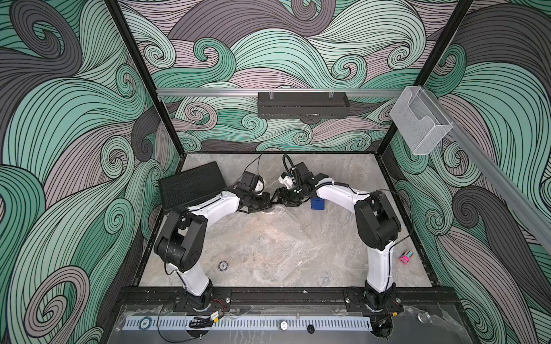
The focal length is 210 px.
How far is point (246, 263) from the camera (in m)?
0.839
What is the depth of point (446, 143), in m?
0.810
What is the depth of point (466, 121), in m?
0.726
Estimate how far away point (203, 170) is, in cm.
107.8
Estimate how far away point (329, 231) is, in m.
0.923
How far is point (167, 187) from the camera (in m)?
1.014
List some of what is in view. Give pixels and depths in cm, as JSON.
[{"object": "white slotted cable duct", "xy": [128, 323], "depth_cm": 70.6}, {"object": "black base rail", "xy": [173, 297], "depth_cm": 74.7}, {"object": "pink small box", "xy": [405, 258], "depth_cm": 82.1}, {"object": "black ribbed case", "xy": [177, 191], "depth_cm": 99.6}]
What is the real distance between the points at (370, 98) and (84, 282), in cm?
131.2
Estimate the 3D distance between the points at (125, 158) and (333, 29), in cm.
94.2
